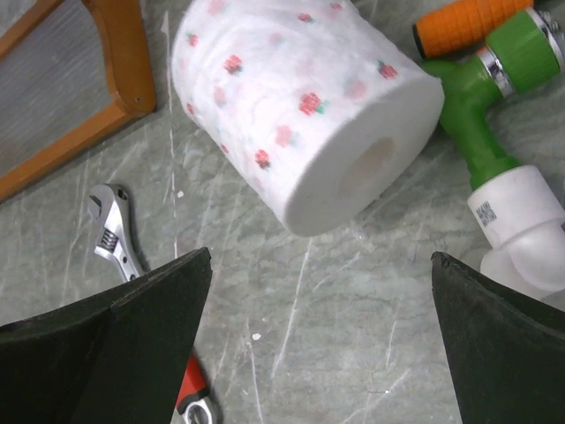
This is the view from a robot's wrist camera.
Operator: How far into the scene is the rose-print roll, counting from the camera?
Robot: The camera sees the rose-print roll at a depth of 16.6 cm.
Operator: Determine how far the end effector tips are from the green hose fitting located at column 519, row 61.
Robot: The gap from the gripper tips to the green hose fitting is around 14.2 cm.
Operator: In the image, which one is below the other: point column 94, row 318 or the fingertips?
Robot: In the image, point column 94, row 318 is below the fingertips.
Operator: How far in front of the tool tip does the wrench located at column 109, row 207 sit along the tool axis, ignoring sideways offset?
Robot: Depth-wise, along the approach, the wrench located at column 109, row 207 lies in front of the fingers by 15.3 cm.
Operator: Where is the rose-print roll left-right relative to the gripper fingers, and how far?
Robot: Measured sideways from the fingers, the position of the rose-print roll is 0.7 cm to the left.
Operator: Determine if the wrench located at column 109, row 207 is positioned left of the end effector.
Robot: Yes.
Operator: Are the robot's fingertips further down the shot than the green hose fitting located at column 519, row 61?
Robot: Yes.
